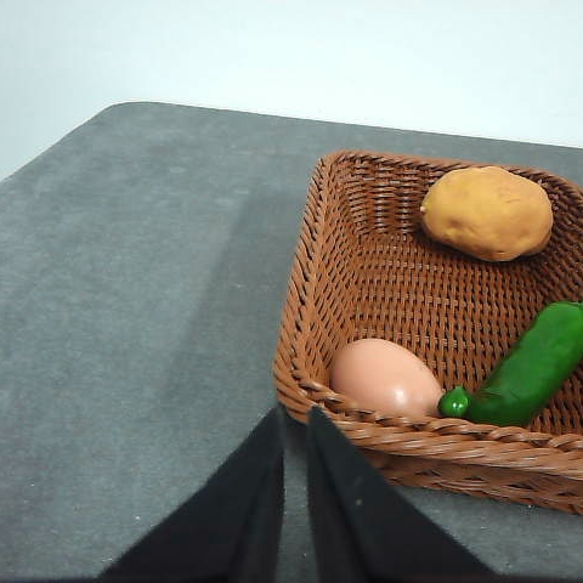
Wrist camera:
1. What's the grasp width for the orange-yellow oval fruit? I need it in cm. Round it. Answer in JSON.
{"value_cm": 6}
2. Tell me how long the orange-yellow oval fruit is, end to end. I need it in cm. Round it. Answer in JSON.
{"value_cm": 9}
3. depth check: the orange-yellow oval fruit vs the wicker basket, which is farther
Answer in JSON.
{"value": "orange-yellow oval fruit"}
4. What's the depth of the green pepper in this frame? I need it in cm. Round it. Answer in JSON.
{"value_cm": 27}
